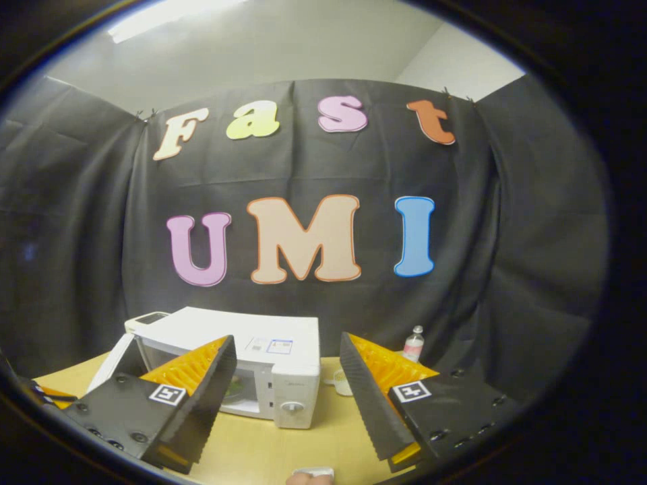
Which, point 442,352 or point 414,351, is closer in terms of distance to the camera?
point 414,351

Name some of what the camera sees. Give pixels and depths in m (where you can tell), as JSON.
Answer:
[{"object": "bottle", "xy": [413, 343], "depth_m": 0.565}, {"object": "small white cup", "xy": [342, 382]}, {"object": "microwave", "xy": [232, 330], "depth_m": 0.433}]

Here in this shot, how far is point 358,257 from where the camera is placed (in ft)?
2.314

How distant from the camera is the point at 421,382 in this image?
2.81 inches

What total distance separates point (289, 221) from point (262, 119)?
1.684ft

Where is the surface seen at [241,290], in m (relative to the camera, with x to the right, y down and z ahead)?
(-0.281, 0.192, 0.697)

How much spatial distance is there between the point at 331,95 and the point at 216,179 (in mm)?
651

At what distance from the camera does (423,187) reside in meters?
0.718

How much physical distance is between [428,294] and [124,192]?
1415 mm

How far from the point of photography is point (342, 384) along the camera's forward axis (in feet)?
1.693

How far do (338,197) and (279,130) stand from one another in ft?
1.259

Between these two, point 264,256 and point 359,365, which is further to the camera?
point 264,256

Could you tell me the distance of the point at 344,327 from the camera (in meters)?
0.703

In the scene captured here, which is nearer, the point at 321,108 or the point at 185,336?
the point at 185,336

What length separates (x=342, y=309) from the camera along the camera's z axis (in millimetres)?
702

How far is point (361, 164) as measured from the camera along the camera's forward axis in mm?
718

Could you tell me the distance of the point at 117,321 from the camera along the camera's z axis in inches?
22.11

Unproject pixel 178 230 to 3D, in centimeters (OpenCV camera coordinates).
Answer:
(-54.6, -5.8, 69.1)
